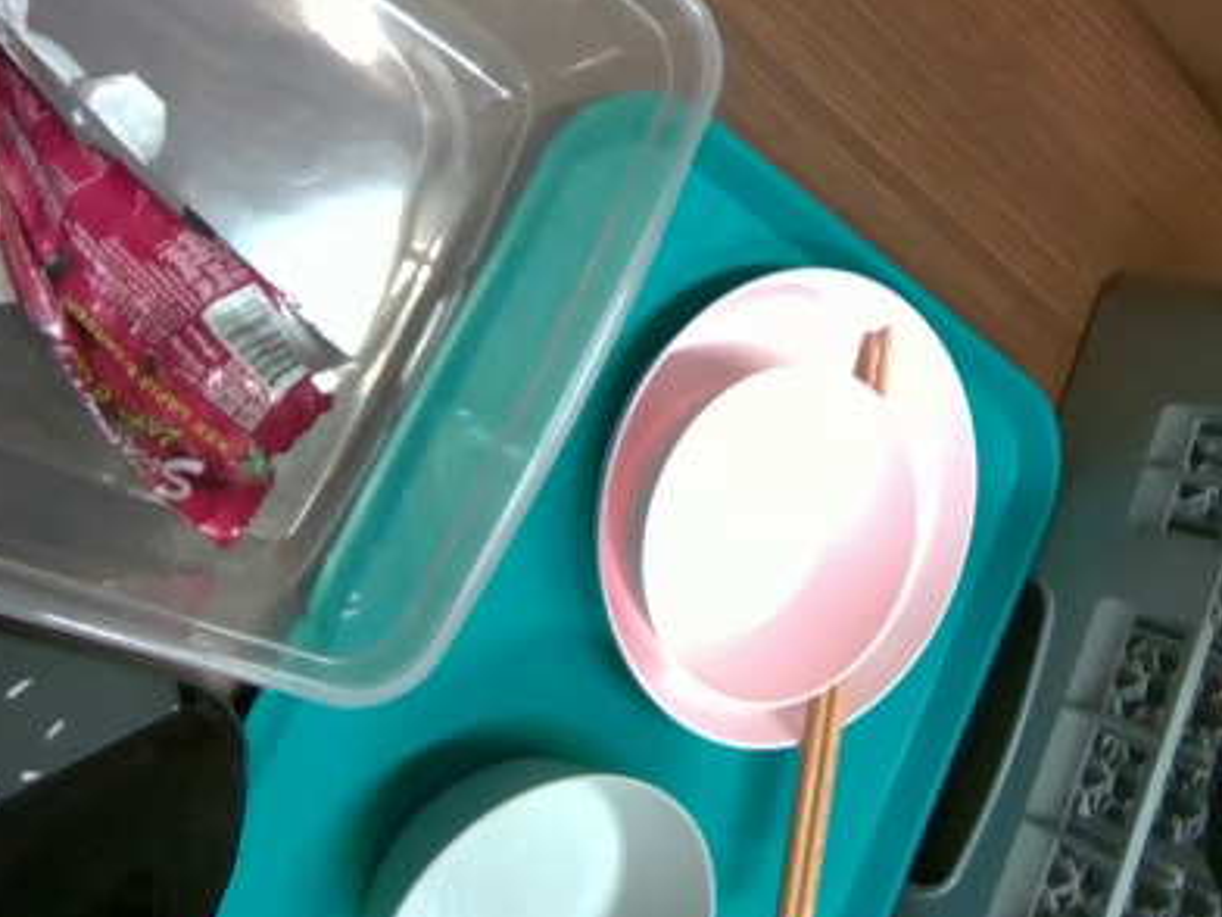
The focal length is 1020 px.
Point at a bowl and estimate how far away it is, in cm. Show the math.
Location: (784, 513)
Endpoints: (779, 369), (779, 703)
Apparent size = 703 − 369 = 334 px
Physical size ≈ 12.5 cm
Depth = focal length × physical size ÷ apparent size = 1020 × 12.5 ÷ 334 = 38.2 cm
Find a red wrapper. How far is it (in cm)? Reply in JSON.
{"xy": [182, 338], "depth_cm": 26.4}
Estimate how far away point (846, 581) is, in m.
0.407
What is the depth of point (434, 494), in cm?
28.5
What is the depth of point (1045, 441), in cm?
48.4
